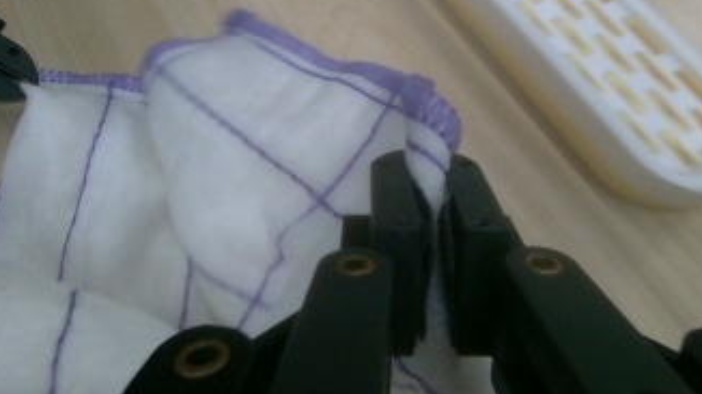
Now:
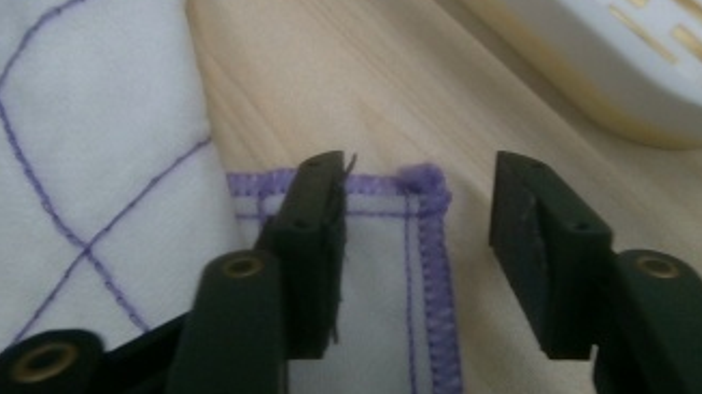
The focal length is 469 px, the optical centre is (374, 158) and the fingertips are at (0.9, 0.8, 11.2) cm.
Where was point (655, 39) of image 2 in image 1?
[647, 136]
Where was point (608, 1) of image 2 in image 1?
[619, 107]
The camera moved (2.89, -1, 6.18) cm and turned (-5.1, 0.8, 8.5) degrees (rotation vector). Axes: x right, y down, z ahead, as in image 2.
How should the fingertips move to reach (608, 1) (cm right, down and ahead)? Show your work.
Same point in image 1: (619, 107)
Lens distortion: small
Without the rotation = (619, 107) rotated by (5.1, -0.8, -8.5) degrees = (601, 29)
Shift in y = 29 - 1 = 28 px
Pixels from centre = 29 - 158 = -129 px
Depth = (focal length * move down - pixels from centre * move ahead) / shift = (469 * (-1) - (-129) * 6.18) / 28 = (-469 - (-797.22)) / 28 = 328.22 / 28 = 11.7 cm
Right of the camera = (x - centre x) * depth / focal length = (608 - 374) * 11.7 / 469 = 5.8 cm
Down from the camera = (y - centre y) * depth / focal length = (1 - 158) * 11.7 / 469 = -3.9 cm
From the fingertips = (right, down, depth) - fingertips = (5.8, -3.9, 11.7) - (0.9, 0.8, 11.2) = (4.9, -4.7, 0.5) cm
If I closed now, would that point be between the fingertips? no
